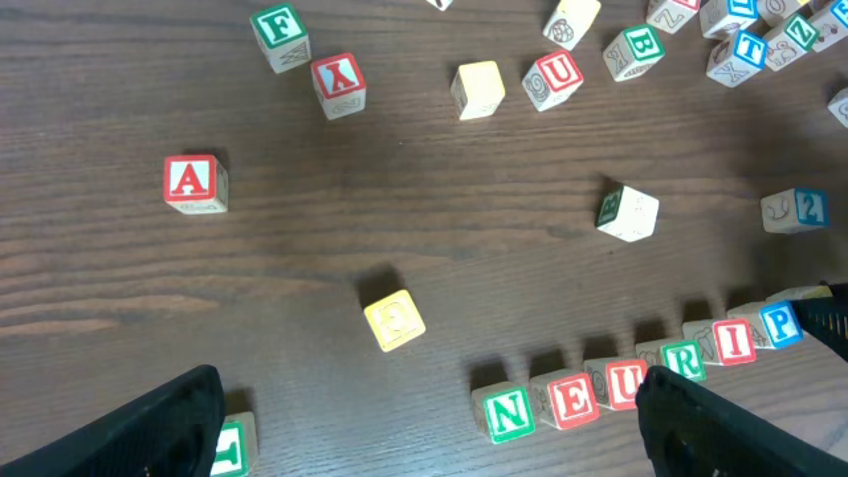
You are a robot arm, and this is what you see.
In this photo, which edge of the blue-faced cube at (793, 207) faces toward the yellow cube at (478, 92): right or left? Left
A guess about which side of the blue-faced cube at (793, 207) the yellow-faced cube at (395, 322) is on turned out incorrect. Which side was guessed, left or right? Right
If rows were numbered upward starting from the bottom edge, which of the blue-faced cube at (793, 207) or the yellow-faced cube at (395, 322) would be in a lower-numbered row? The yellow-faced cube
